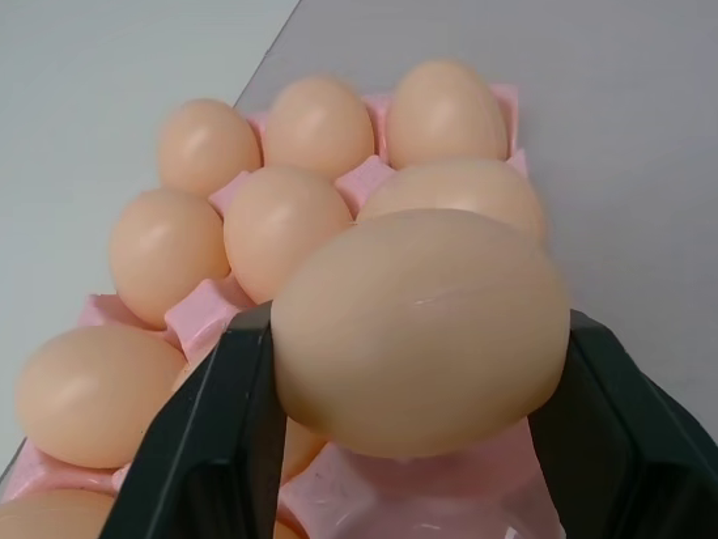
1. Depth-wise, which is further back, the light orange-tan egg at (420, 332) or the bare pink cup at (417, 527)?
The bare pink cup
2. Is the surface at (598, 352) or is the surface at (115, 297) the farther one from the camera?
The surface at (115, 297)
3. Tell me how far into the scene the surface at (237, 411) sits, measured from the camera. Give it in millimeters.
65 millimeters
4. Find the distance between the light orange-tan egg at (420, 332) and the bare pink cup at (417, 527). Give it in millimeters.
58 millimeters
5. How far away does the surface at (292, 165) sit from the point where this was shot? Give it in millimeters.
166 millimeters
